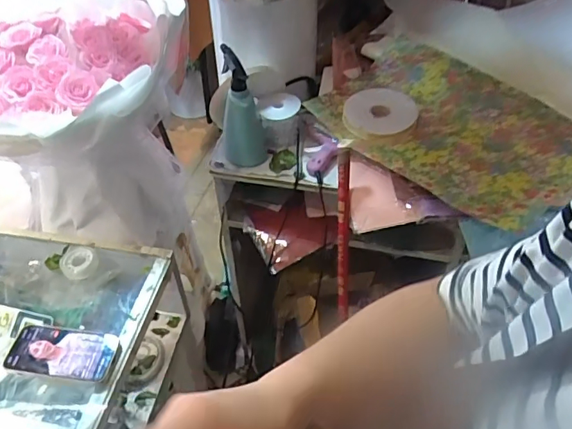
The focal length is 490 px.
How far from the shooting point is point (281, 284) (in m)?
1.41

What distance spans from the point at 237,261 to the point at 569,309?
1.08m

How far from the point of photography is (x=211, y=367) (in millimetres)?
1493

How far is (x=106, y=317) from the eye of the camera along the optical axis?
2.313 ft

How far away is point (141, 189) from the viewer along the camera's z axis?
1048 millimetres

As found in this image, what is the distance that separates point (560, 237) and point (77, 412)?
58.0cm

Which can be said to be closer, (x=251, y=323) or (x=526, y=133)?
(x=526, y=133)

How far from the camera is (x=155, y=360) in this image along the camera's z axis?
0.83 metres

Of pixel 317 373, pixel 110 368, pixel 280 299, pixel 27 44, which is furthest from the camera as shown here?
pixel 280 299

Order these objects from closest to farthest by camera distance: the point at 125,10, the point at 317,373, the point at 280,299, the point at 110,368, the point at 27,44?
1. the point at 317,373
2. the point at 110,368
3. the point at 27,44
4. the point at 125,10
5. the point at 280,299

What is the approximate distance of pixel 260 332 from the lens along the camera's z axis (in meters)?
1.45

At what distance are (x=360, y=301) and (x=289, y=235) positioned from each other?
0.35 metres

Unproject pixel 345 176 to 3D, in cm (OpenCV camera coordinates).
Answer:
(10.8, -7.0, 91.3)

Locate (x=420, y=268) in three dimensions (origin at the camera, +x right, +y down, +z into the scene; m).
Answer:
(0.316, 0.128, 1.188)

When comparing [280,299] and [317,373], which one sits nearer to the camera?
[317,373]

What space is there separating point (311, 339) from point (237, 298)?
0.967ft

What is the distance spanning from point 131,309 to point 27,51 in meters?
0.48

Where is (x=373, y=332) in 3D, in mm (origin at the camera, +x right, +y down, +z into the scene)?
(67, 91, 384)

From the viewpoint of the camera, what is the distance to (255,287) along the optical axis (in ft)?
4.53

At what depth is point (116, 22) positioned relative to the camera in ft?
2.97

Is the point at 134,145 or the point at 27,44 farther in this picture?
the point at 134,145

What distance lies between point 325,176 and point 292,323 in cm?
58.9

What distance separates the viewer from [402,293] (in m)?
0.42
